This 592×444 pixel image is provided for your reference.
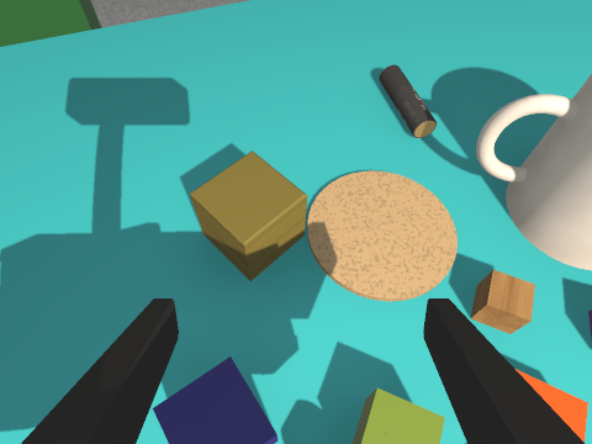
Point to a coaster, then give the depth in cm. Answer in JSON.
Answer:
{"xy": [381, 236], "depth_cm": 24.7}

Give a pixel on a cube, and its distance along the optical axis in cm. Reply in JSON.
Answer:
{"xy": [396, 422], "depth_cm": 16.7}

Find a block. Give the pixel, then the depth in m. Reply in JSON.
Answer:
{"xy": [215, 411], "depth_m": 0.162}

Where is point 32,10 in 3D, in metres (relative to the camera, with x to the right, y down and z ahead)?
(-0.689, -0.552, 1.030)

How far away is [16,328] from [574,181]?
309 mm

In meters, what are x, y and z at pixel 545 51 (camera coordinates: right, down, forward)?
(0.227, -0.155, 0.363)

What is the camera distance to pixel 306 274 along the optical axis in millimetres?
236

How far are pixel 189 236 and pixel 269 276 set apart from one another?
2.29 inches

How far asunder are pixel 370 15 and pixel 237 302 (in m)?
0.315

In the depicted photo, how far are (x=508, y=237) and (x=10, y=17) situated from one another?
1.288 m

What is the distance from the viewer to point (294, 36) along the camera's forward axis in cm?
36.6

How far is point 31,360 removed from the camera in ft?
0.674

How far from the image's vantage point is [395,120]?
30.9 centimetres

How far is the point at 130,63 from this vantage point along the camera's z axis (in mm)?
339

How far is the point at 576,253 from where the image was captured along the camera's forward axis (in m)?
0.234

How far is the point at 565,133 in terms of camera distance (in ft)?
0.694

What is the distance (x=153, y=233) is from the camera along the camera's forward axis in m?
0.249
